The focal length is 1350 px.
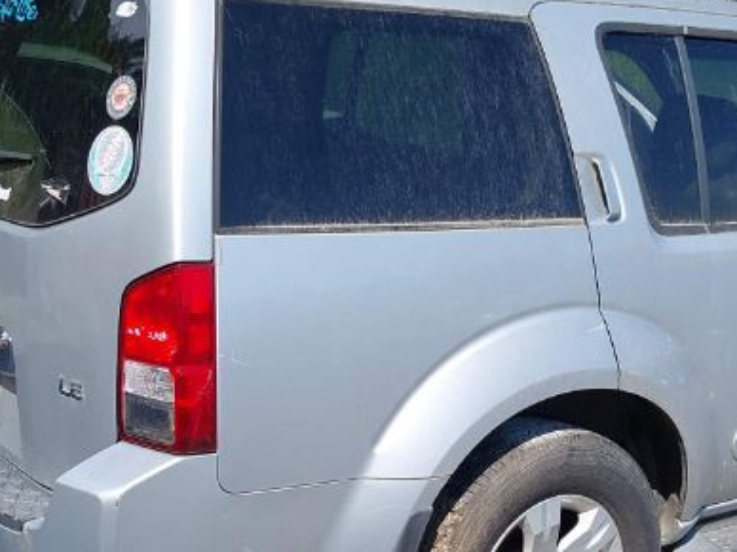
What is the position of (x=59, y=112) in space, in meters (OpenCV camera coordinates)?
(-0.71, -0.37, 3.25)

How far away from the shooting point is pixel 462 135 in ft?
10.9

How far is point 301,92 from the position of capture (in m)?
3.08

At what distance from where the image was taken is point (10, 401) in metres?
3.37

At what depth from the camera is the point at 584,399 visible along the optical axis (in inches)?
140

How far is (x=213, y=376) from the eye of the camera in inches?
113

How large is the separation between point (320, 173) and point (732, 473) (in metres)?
1.63

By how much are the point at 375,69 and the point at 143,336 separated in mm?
843

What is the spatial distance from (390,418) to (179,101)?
33.1 inches

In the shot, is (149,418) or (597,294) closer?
(149,418)

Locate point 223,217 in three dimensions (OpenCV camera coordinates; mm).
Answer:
(-305, -122, 2917)

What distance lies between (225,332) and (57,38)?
36.7 inches

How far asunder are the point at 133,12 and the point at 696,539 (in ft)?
6.99

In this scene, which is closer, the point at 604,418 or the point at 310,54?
the point at 310,54

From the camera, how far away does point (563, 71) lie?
3509 mm

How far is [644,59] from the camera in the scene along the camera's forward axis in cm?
375

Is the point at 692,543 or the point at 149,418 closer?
the point at 149,418

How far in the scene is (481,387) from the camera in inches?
125

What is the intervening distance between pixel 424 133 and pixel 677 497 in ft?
4.33

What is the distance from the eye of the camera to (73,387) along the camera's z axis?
3.09 meters

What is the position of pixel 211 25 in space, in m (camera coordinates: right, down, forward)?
(-0.33, -0.53, 2.99)
